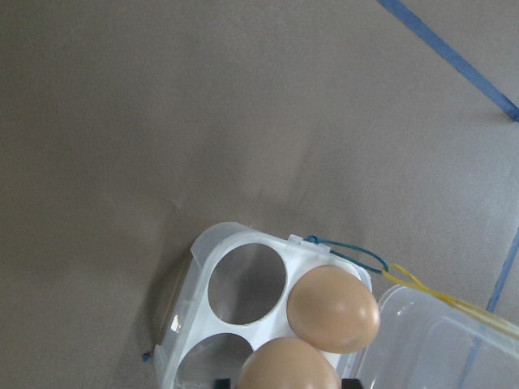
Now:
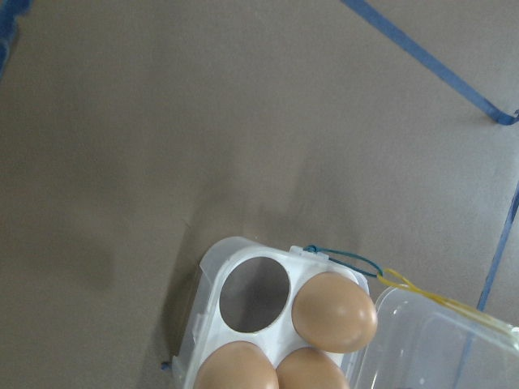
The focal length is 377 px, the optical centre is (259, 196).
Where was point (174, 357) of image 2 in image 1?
[157, 347]
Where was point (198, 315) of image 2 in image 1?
[184, 302]
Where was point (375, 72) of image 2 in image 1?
[387, 58]
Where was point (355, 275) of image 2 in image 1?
[358, 270]
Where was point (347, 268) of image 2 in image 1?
[349, 262]
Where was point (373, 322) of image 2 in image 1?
[375, 322]
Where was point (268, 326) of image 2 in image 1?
[261, 319]
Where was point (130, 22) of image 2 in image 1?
out of view
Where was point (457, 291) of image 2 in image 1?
[465, 297]
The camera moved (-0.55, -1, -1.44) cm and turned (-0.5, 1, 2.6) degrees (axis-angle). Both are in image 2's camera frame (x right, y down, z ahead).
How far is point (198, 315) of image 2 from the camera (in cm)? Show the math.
In image 1: (184, 302)
Lens distortion: small
With the camera's turn undone = (184, 302) rotated by (0.5, -1, -2.6) degrees = (182, 302)
Shift in x = 182 − 198 = -16 px
Pixels from centre = 182 − 259 = -77 px
Depth = (focal length × move right − pixels from centre × move ahead) ÷ shift = (377 × (-0.55) − (-77) × (-1.44)) ÷ (-16) = (-207.35 − 110.88) ÷ (-16) = -318.23 ÷ (-16) = 19.9 cm
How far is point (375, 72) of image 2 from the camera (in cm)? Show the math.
In image 1: (387, 58)
Lens distortion: small
With the camera's turn undone = (387, 58) rotated by (0.5, -1, -2.6) degrees = (374, 50)
Shift in y = 50 − 72 = -22 px
Pixels from centre = 50 − 196 = -146 px
Depth = (focal length × move down − pixels from centre × move ahead) ÷ shift = (377 × (-1) − (-146) × (-1.44)) ÷ (-22) = (-377 − 210.24) ÷ (-22) = -587.24 ÷ (-22) = 26.7 cm
